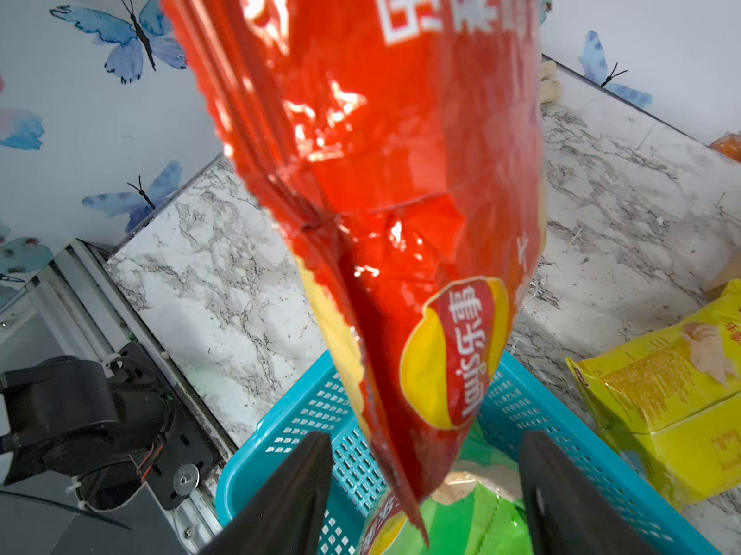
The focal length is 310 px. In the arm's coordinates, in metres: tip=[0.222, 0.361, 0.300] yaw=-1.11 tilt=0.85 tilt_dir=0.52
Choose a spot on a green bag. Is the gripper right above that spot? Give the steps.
Green bag: at (480, 524)
Spot straight below the gripper: (435, 420)
Gap right in the image ~ 0.028 m
Gap up in the image ~ -0.043 m
Image right, in the arm's axes = (cos(yaw), sin(yaw)) = (cos(-1.11), sin(-1.11)) = (0.445, -0.896)
Image up, in the arm's axes = (-sin(yaw), cos(yaw)) = (0.896, 0.445)
Move = gap right * image right + gap up * image up = 0.028 * (0.445, -0.896) + (-0.043) * (0.896, 0.445) = (-0.026, -0.044) m
Target = tip + move = (0.222, 0.361) + (-0.026, -0.044) = (0.196, 0.317) m
Length of the move = sqrt((-0.026)**2 + (-0.044)**2) = 0.051 m
Lined up (within 0.02 m)? 0.051 >= 0.02, so no
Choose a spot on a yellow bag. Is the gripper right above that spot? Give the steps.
Yellow bag: at (693, 399)
Spot straight below the gripper: (435, 420)
Gap right in the image ~ 0.243 m
Gap up in the image ~ 0.021 m
Image right, in the arm's axes = (cos(yaw), sin(yaw)) = (cos(-1.11), sin(-1.11)) = (0.445, -0.896)
Image up, in the arm's axes = (-sin(yaw), cos(yaw)) = (0.896, 0.445)
Move = gap right * image right + gap up * image up = 0.243 * (0.445, -0.896) + 0.021 * (0.896, 0.445) = (0.127, -0.208) m
Target = tip + move = (0.222, 0.361) + (0.127, -0.208) = (0.349, 0.153) m
Length of the move = sqrt(0.127**2 + (-0.208)**2) = 0.244 m
Lined up (within 0.02 m)? 0.244 >= 0.02, so no
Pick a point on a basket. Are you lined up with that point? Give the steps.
Basket: at (288, 423)
Spot straight below the gripper: (435, 420)
Gap right in the image ~ -0.133 m
Gap up in the image ~ -0.001 m
Image right, in the arm's axes = (cos(yaw), sin(yaw)) = (cos(-1.11), sin(-1.11)) = (0.445, -0.896)
Image up, in the arm's axes = (-sin(yaw), cos(yaw)) = (0.896, 0.445)
Move = gap right * image right + gap up * image up = -0.133 * (0.445, -0.896) + (-0.001) * (0.896, 0.445) = (-0.060, 0.119) m
Target = tip + move = (0.222, 0.361) + (-0.060, 0.119) = (0.162, 0.480) m
Length of the move = sqrt((-0.060)**2 + 0.119**2) = 0.133 m
Lined up (within 0.02 m)? 0.133 >= 0.02, so no
